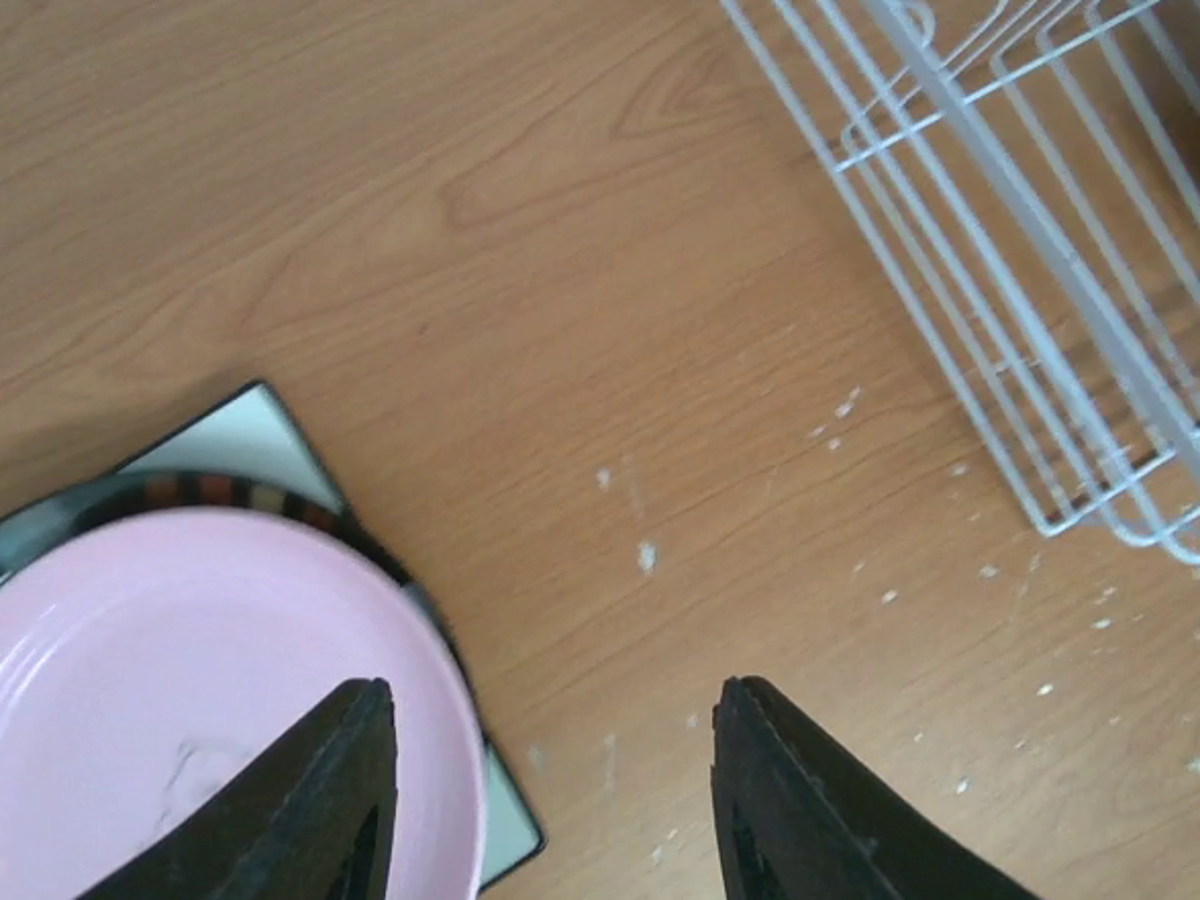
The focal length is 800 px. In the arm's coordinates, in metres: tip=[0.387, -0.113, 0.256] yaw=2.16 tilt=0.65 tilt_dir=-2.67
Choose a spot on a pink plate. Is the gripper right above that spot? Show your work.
Pink plate: at (154, 652)
Spot straight below the gripper: (501, 639)
Error right in the image ~ -0.126 m
Error up in the image ~ -0.003 m
Image right, in the arm's axes = (cos(yaw), sin(yaw)) = (cos(2.16), sin(2.16)) = (-0.556, 0.831)
Image up, in the arm's axes = (-sin(yaw), cos(yaw)) = (-0.831, -0.556)
Move = error right * image right + error up * image up = -0.126 * (-0.556, 0.831) + (-0.003) * (-0.831, -0.556) = (0.073, -0.103) m
Target = tip + move = (0.387, -0.113) + (0.073, -0.103) = (0.460, -0.216) m
Distance to move = sqrt(0.073**2 + (-0.103)**2) = 0.126 m
Lined up (within 0.02 m)? 0.126 >= 0.02, so no
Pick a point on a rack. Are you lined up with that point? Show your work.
Rack: at (992, 96)
Spot straight below the gripper: (501, 639)
Error right in the image ~ 0.246 m
Error up in the image ~ 0.265 m
Image right, in the arm's axes = (cos(yaw), sin(yaw)) = (cos(2.16), sin(2.16)) = (-0.556, 0.831)
Image up, in the arm's axes = (-sin(yaw), cos(yaw)) = (-0.831, -0.556)
Move = error right * image right + error up * image up = 0.246 * (-0.556, 0.831) + 0.265 * (-0.831, -0.556) = (-0.357, 0.057) m
Target = tip + move = (0.387, -0.113) + (-0.357, 0.057) = (0.030, -0.056) m
Distance to move = sqrt((-0.357)**2 + 0.057**2) = 0.362 m
Lined up (within 0.02 m)? 0.362 >= 0.02, so no
